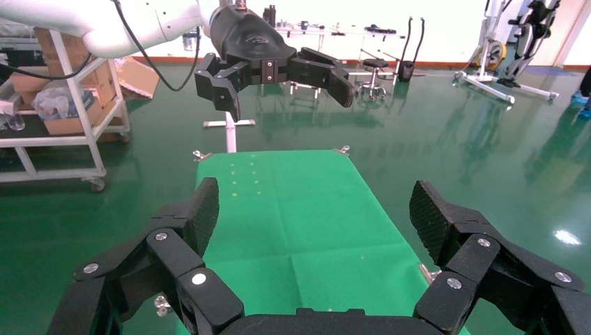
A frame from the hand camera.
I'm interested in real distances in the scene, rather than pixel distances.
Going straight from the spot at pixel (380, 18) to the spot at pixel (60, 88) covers 270 cm.
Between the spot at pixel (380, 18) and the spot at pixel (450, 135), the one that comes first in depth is the spot at pixel (450, 135).
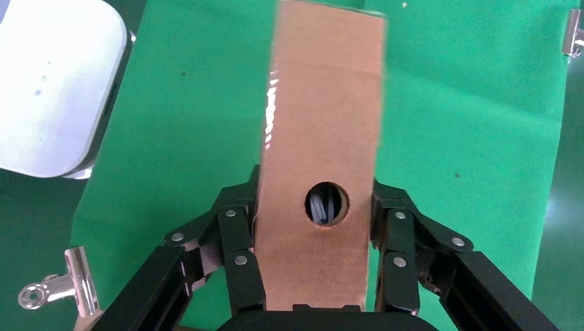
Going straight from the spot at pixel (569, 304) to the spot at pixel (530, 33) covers 40 cm.
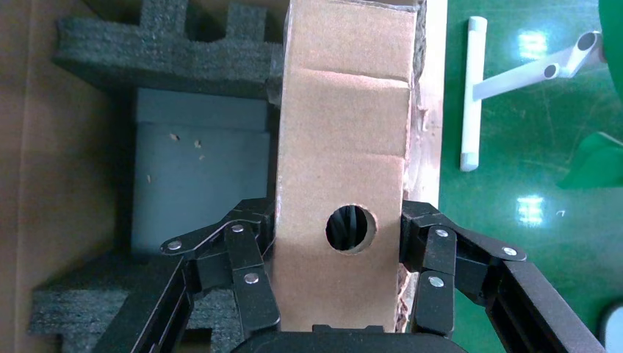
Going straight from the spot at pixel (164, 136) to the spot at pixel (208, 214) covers 12 cm.
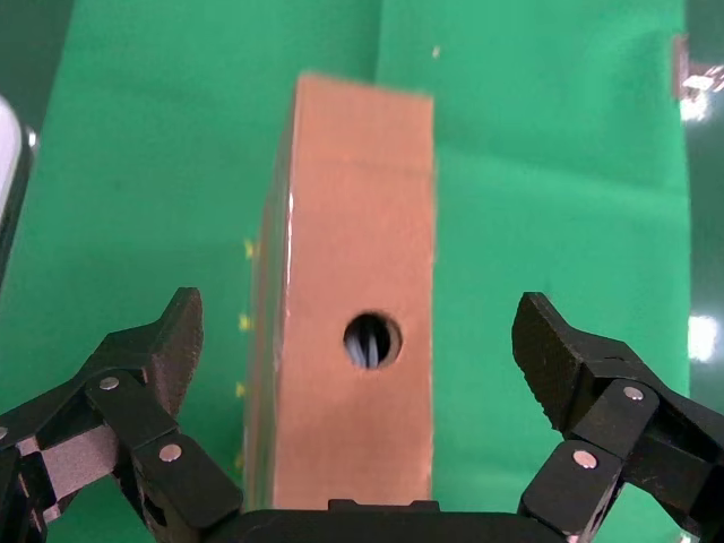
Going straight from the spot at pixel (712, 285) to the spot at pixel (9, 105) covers 67 cm.
